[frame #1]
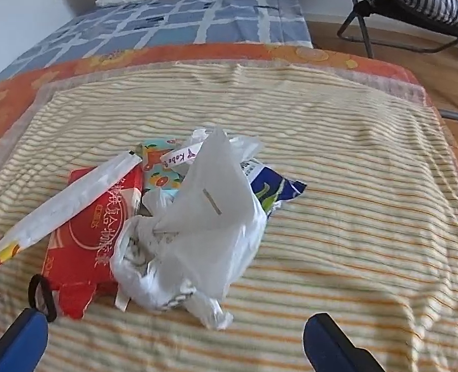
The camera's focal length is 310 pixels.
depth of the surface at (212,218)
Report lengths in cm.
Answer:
about 18 centimetres
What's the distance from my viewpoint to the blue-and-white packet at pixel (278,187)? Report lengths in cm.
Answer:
about 26 centimetres
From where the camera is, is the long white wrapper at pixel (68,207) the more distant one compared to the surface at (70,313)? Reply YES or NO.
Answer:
YES
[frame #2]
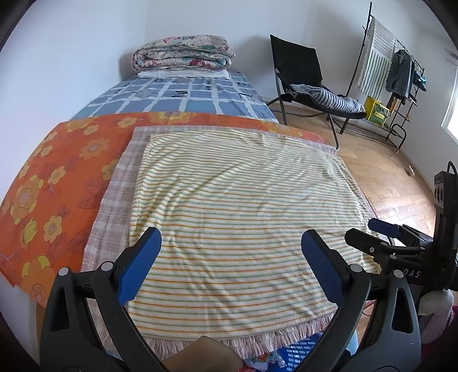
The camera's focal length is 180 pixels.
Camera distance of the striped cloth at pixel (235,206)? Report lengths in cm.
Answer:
about 31 centimetres
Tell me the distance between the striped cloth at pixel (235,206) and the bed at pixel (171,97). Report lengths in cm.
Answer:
about 67 centimetres
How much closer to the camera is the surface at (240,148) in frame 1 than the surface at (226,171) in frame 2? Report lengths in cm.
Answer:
10 centimetres
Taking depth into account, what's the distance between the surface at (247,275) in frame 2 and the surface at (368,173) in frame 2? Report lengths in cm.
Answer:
about 144 centimetres
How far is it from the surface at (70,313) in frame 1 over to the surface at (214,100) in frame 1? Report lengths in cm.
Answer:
about 30 centimetres
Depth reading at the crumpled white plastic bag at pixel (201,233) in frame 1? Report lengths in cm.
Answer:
about 18 centimetres
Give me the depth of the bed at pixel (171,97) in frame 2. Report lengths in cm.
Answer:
about 74 centimetres
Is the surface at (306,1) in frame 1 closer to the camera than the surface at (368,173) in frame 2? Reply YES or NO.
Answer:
NO
